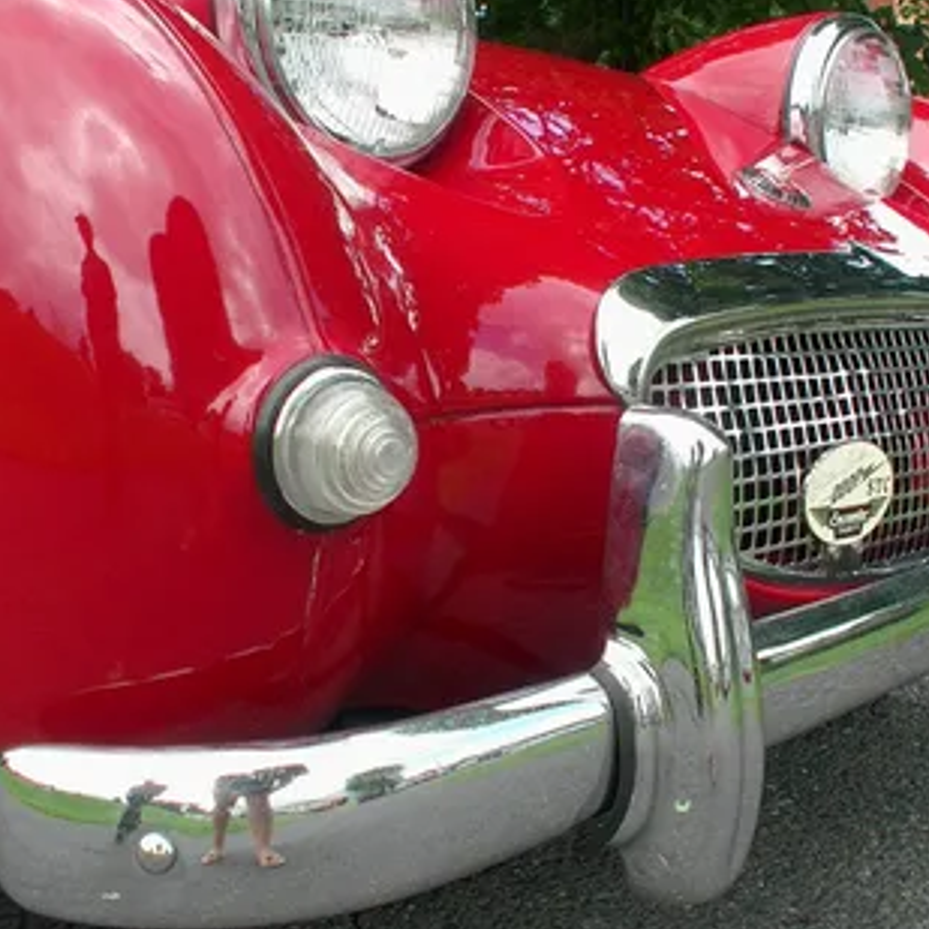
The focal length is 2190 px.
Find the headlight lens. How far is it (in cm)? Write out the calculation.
Pixel: (852, 103)
Edges: (831, 19), (876, 193)
Apparent span = sqrt((876 - 831)^2 + (193 - 19)^2) = 180 px
True span: about 19.7 cm
Distance = focal length * true span / apparent span = 2190 * 19.7 / 180 = 239.7 cm
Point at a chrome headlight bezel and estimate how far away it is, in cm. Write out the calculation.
Pixel: (819, 85)
Edges: (828, 16), (849, 184)
Apparent span = sqrt((849 - 828)^2 + (184 - 16)^2) = 169 px
True span: about 18.4 cm
Distance = focal length * true span / apparent span = 2190 * 18.4 / 169 = 238.4 cm
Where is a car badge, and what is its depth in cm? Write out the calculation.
Pixel: (849, 494)
Edges: (825, 542), (870, 443)
Apparent span = sqrt((870 - 825)^2 + (542 - 443)^2) = 109 px
True span: about 9.6 cm
Distance = focal length * true span / apparent span = 2190 * 9.6 / 109 = 192.9 cm
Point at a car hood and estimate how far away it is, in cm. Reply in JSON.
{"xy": [668, 196], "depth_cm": 208.2}
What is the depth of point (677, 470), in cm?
168.8
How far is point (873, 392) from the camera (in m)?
1.99
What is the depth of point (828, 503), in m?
1.92
